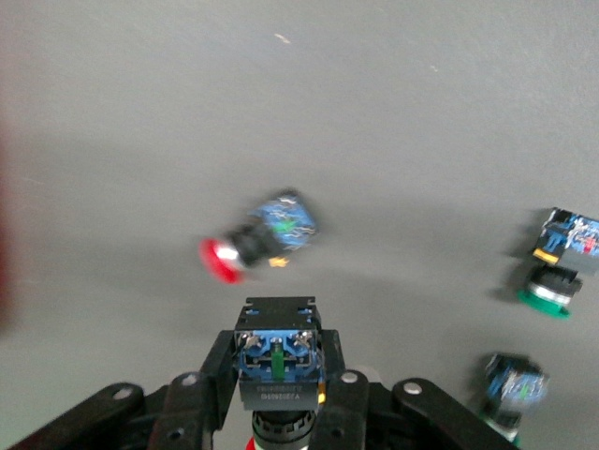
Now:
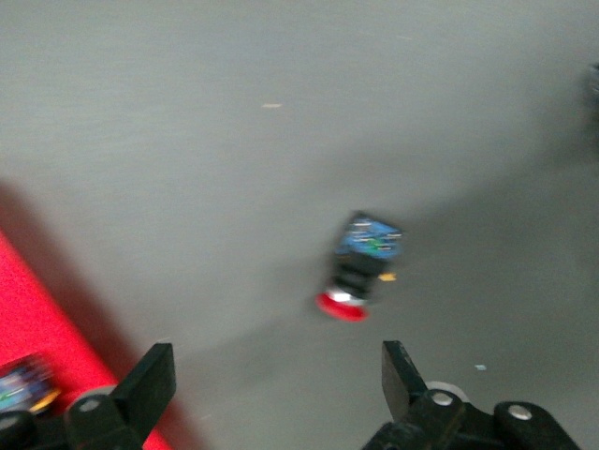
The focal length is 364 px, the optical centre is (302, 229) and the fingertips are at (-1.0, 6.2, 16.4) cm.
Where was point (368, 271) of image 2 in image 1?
[267, 245]
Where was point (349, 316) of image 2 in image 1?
[220, 274]
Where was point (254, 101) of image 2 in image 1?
[272, 27]
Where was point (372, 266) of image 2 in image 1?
[270, 242]
